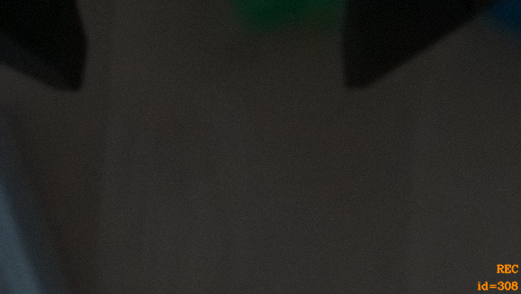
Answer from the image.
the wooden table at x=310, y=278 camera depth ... 6.7 inches.
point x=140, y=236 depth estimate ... 7.1 inches.
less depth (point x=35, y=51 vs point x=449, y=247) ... Point x=35, y=51.
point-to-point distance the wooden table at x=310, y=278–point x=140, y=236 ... 2.1 inches.
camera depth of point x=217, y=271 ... 6.9 inches.
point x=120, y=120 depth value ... 7.2 inches.
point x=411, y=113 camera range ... 6.6 inches.
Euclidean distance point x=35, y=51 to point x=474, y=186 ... 4.9 inches.
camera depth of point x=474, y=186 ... 6.4 inches.
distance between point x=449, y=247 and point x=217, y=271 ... 2.7 inches.
